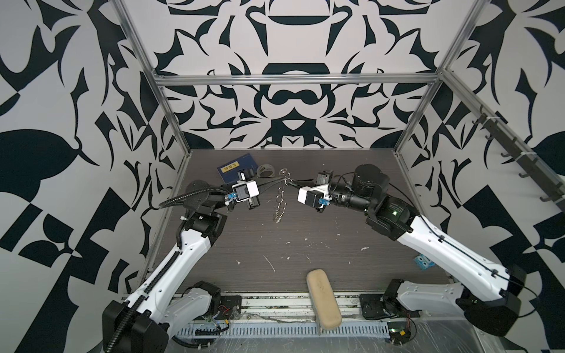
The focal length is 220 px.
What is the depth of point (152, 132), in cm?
96.6
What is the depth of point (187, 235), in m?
0.512
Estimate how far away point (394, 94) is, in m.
1.026
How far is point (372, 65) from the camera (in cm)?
92.4
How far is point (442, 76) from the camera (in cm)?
90.4
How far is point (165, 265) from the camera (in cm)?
44.8
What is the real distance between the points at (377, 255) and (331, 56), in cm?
80.7
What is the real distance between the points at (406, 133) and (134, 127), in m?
1.252
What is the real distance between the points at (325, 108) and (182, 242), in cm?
86.4
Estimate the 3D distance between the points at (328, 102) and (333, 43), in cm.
26.4
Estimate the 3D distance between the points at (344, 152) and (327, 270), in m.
0.637
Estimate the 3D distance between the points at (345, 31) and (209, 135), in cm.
79.6
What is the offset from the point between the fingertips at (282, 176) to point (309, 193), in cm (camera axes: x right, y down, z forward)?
5.8, 3.3, -9.9
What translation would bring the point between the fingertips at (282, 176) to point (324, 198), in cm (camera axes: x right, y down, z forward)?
9.2, 4.4, -8.8
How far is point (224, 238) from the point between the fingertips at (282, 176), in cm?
21.9
